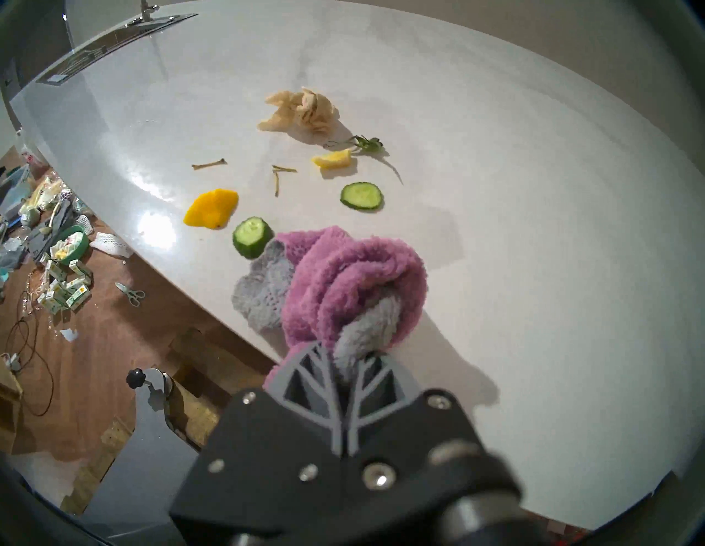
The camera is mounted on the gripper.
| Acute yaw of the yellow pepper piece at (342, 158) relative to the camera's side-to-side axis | 17 deg |
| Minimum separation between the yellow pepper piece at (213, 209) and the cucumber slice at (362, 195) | 8 centimetres |
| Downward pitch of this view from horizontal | 59 deg |
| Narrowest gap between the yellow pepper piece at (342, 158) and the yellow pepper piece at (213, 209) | 7 centimetres |
